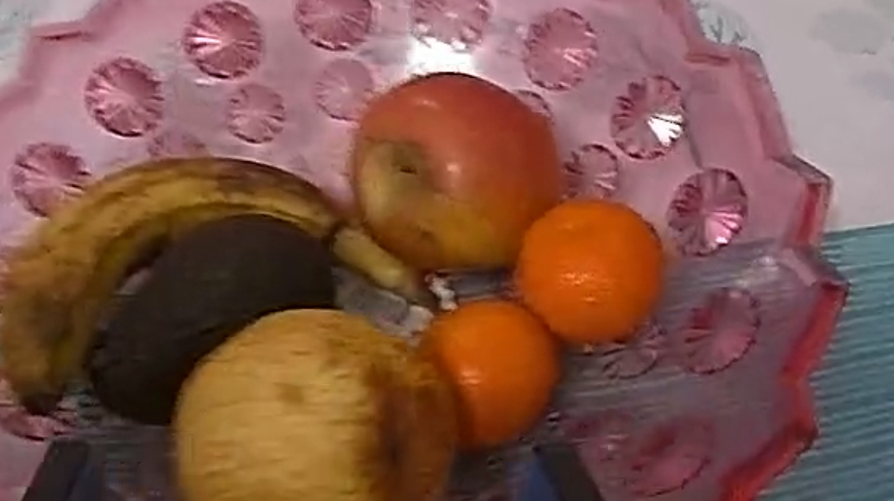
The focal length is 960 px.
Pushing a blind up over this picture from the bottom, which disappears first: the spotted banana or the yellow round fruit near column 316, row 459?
The yellow round fruit.
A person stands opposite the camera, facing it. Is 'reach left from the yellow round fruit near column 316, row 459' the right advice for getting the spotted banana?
No.
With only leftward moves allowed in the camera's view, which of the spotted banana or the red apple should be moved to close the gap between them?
The red apple.
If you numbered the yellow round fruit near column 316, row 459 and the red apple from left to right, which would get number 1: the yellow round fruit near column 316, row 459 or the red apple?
The yellow round fruit.
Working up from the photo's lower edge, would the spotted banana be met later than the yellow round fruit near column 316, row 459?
Yes.
